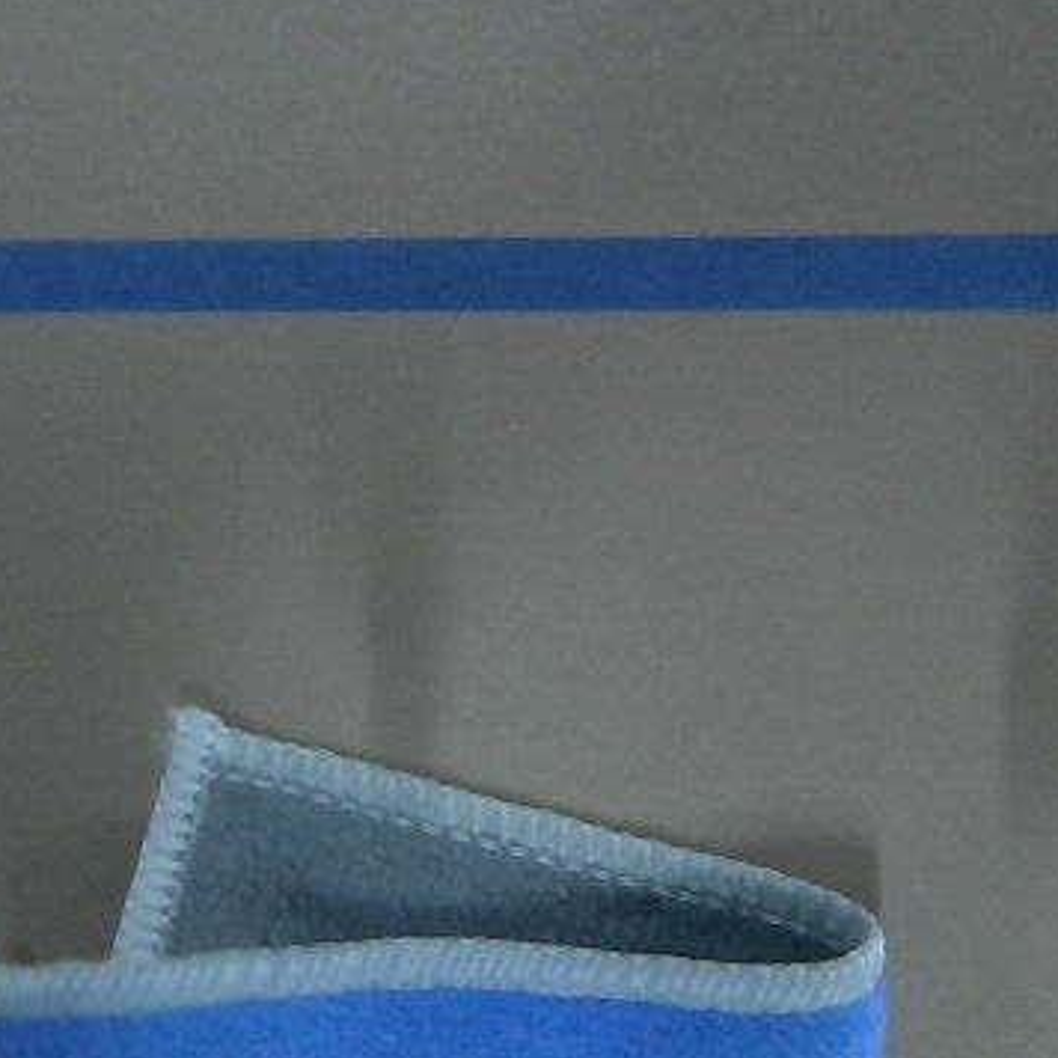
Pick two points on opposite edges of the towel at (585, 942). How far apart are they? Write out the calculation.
Real span ≈ 10.3 cm
Opposite edges: (117, 942), (881, 942)
Span in pixels = 881 - 117 = 764 px
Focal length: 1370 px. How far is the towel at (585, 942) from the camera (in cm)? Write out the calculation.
Distance = focal length · real span / span in pixels = 1370 · 10.3 / 764 = 18.5 cm
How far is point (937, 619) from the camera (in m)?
0.192
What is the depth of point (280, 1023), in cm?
18.5
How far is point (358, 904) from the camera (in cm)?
19.8
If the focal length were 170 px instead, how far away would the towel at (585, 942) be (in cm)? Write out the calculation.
Distance = focal length · real span / span in pixels = 170 · 10.3 / 764 = 2.3 cm
